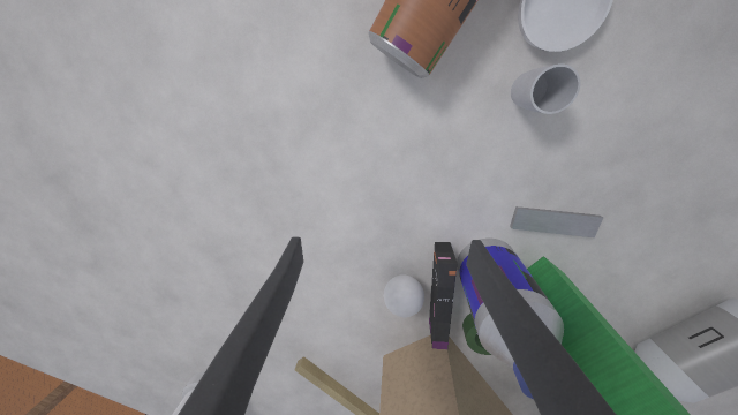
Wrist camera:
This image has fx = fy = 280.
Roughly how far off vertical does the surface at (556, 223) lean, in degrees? 90
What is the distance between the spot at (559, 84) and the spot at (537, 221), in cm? 12.2
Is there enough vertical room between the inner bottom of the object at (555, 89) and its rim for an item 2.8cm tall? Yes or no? Yes
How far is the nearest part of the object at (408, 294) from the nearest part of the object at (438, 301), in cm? 1.0
